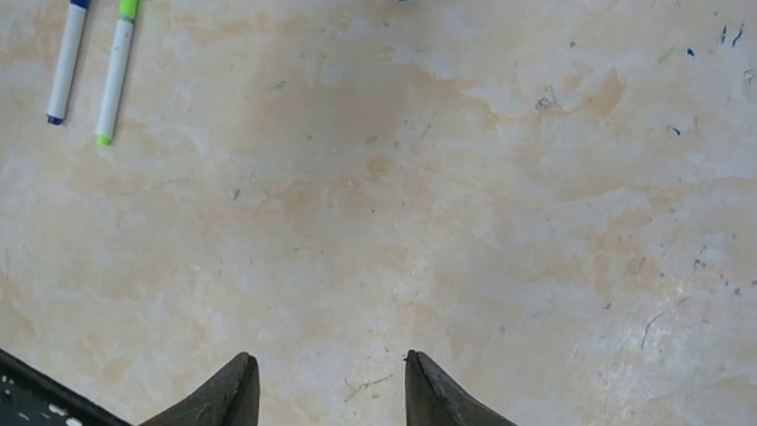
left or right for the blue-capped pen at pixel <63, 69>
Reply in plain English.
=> To grasp the blue-capped pen at pixel <63, 69>, the jaws have to slide left.
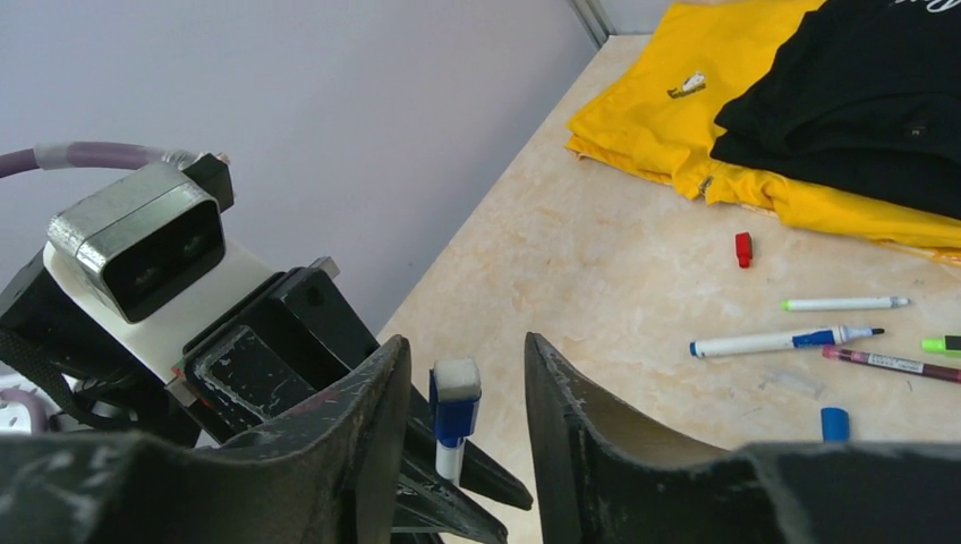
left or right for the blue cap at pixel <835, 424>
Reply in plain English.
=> To grasp the blue cap at pixel <835, 424>, the jaws have to slide right.
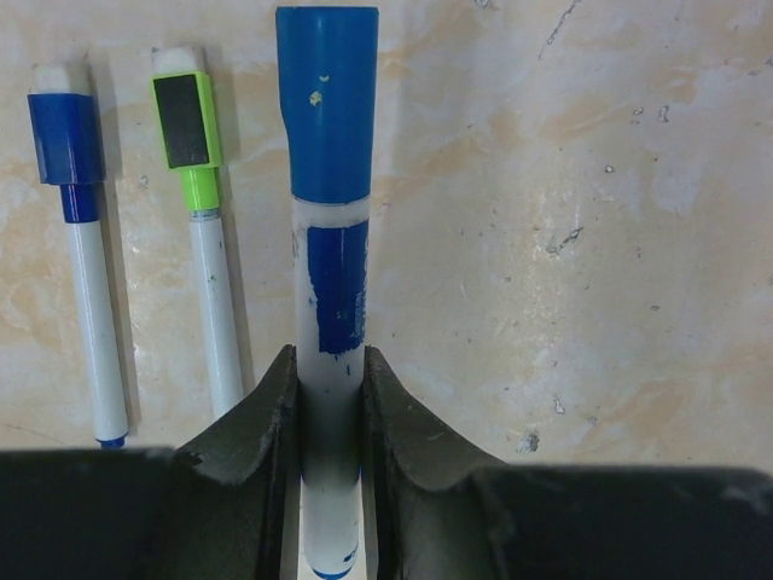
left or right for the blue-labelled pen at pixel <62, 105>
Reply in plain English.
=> To grasp the blue-labelled pen at pixel <62, 105>, the jaws have to slide left.
